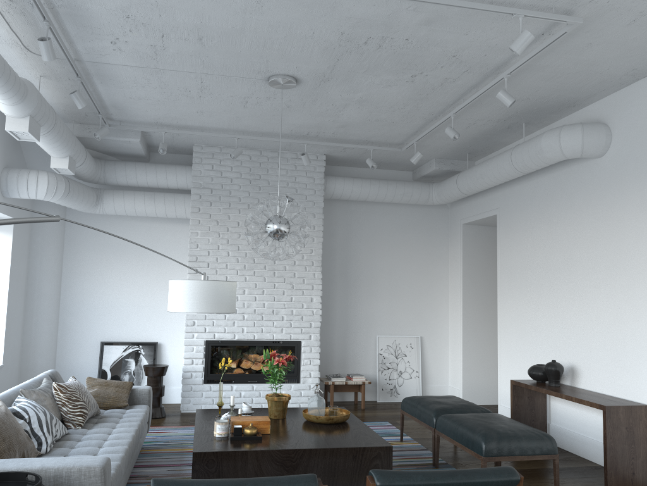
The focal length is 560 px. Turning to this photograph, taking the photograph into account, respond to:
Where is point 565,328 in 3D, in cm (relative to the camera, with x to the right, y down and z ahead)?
(234, 83, 542)

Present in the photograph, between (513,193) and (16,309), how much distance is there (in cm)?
580

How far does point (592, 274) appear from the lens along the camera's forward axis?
16.7 ft

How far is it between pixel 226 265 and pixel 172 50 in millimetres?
3088

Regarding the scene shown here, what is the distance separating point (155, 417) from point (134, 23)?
4196 millimetres

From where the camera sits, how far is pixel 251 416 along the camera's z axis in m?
4.11

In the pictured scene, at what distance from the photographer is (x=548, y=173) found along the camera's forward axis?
581 cm

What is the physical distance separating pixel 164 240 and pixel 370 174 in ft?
9.72

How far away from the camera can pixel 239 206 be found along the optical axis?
6.93 meters

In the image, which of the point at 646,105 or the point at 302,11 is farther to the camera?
the point at 646,105

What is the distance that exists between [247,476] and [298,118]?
359 centimetres

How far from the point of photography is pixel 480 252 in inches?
305

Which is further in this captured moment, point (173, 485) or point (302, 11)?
point (302, 11)

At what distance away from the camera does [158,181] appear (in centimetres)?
690

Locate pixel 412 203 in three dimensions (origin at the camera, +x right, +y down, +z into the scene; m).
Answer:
(1.22, -0.54, 7.66)

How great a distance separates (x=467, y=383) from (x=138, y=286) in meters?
4.52

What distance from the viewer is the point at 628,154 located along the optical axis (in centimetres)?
470

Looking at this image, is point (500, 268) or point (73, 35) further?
point (500, 268)

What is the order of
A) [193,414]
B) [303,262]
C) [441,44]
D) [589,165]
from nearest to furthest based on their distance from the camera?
[441,44] < [589,165] < [193,414] < [303,262]

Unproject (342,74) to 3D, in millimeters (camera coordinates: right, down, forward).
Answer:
(160, -1395, 4660)

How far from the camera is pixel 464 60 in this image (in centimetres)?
432

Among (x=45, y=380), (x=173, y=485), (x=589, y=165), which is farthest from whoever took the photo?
(x=589, y=165)

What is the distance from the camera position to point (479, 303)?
769 cm
